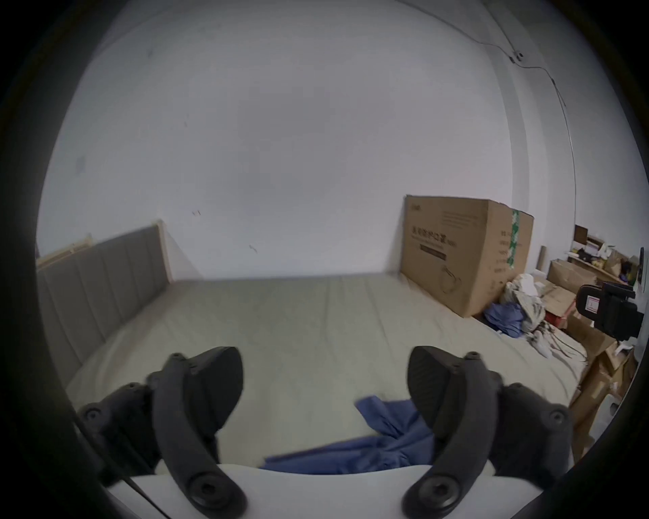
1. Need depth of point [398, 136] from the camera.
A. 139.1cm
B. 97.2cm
B
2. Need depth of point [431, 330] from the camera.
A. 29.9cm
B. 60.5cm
B
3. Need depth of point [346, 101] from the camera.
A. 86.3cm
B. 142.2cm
A
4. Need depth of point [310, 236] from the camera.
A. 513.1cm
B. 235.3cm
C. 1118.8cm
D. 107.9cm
D
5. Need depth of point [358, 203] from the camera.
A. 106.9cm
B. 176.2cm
A
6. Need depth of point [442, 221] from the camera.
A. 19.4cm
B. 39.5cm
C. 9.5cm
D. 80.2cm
D
